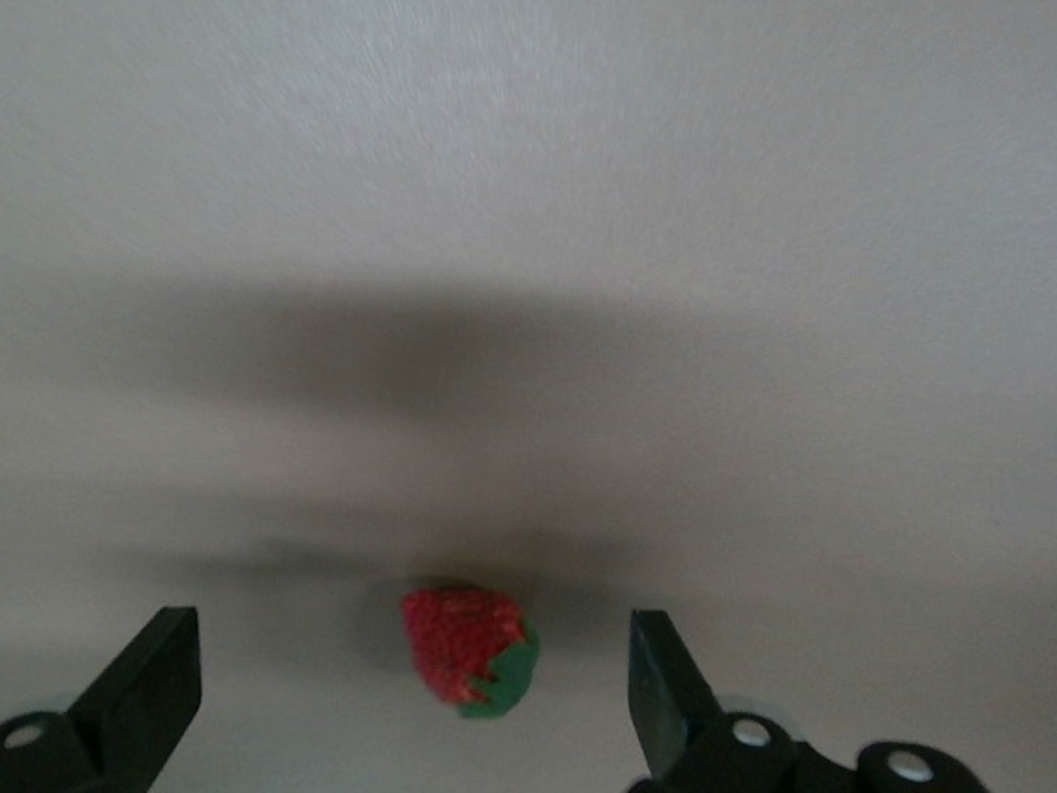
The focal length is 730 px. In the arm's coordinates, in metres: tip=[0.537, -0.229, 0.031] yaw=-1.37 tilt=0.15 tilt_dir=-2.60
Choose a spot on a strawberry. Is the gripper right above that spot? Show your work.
Strawberry: at (475, 643)
Going straight down, the gripper lands at: (417, 548)
Offset right in the picture ≈ 0.014 m
Offset up in the picture ≈ -0.016 m
Picture right, in the arm's axes = (cos(yaw), sin(yaw)) = (cos(-1.37), sin(-1.37)) = (0.199, -0.980)
Picture up, in the arm's axes = (-sin(yaw), cos(yaw)) = (0.980, 0.199)
Move = offset right * picture right + offset up * picture up = 0.014 * (0.199, -0.980) + (-0.016) * (0.980, 0.199) = (-0.013, -0.017) m
Target = tip + move = (0.537, -0.229) + (-0.013, -0.017) = (0.524, -0.246) m
Length of the move = sqrt((-0.013)^2 + (-0.017)^2) = 0.021 m
Lined up (within 0.02 m)? 0.021 >= 0.02, so no
